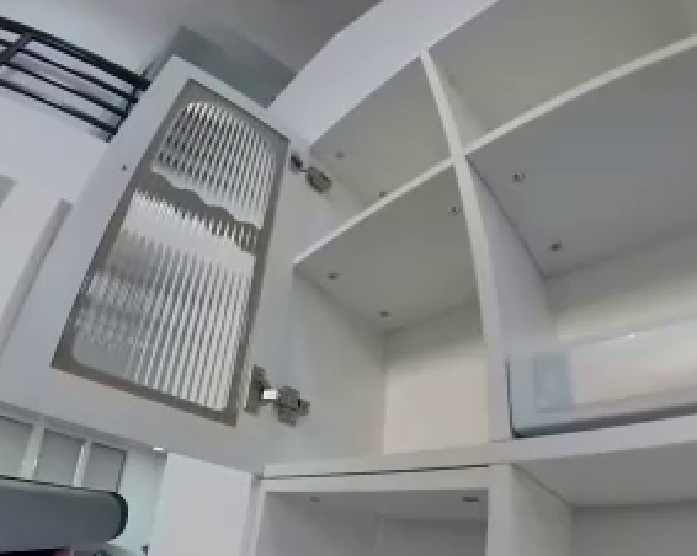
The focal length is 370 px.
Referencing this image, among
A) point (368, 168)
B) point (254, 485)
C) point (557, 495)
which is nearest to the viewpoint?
point (557, 495)

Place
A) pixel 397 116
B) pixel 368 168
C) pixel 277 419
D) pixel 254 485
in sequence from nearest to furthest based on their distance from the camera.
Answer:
1. pixel 254 485
2. pixel 277 419
3. pixel 397 116
4. pixel 368 168

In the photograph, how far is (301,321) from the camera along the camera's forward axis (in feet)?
1.773

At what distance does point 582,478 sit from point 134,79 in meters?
2.879

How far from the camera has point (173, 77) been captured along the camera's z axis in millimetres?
596

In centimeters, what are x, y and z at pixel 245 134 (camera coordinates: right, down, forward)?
(-16.5, -25.4, 64.7)

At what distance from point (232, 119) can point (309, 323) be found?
15.06 inches

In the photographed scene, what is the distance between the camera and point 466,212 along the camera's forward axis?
36.8 cm

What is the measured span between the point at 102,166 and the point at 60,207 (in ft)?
4.307

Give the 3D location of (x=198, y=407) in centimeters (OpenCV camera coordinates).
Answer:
(-16.0, 13.3, 36.0)

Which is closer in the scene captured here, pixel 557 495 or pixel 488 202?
pixel 557 495

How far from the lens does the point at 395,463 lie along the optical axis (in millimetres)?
271

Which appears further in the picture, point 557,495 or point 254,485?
point 254,485

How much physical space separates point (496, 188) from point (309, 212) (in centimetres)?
32.3

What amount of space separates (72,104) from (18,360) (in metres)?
2.308

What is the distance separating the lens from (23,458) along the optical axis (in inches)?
137.25

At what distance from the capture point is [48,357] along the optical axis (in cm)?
27.3

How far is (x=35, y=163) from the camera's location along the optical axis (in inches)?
52.53

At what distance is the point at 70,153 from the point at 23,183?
0.929ft

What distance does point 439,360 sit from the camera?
0.603m

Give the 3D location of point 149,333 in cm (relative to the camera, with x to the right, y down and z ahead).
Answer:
(-21.2, 5.0, 36.3)

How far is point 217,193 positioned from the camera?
1.763ft

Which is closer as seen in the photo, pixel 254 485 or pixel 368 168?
pixel 254 485
